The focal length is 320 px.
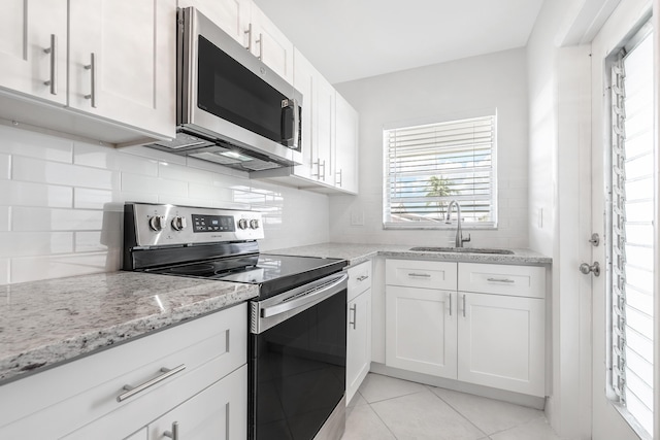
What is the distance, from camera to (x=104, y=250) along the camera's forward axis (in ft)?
3.95

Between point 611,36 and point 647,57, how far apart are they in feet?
1.11

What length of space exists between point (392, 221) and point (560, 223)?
1425 millimetres

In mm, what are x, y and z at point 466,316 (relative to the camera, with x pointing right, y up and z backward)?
(887, -629, -2057)

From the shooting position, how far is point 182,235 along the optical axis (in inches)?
54.1

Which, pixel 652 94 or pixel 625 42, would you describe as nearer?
pixel 652 94

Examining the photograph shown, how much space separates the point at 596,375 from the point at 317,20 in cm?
265

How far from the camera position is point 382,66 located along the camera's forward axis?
2.83 metres

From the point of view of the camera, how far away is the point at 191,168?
5.19 feet

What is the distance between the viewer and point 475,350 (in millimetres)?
2035

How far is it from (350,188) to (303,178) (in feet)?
2.87

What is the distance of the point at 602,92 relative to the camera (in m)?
1.48

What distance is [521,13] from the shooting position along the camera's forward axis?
2133mm

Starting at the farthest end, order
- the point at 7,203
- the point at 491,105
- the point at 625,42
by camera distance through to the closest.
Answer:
1. the point at 491,105
2. the point at 625,42
3. the point at 7,203

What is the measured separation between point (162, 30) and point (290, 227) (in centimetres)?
155

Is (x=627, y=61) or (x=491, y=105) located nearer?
(x=627, y=61)

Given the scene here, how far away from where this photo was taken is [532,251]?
2.22 m

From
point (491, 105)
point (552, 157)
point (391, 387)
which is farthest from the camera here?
point (491, 105)

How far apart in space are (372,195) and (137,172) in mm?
2059

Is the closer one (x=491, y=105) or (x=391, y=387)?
(x=391, y=387)

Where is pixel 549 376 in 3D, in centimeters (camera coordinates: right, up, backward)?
(128, -91, -184)

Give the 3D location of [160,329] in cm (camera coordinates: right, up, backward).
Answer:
(-38, -24, -71)

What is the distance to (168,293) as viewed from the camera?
0.86 m
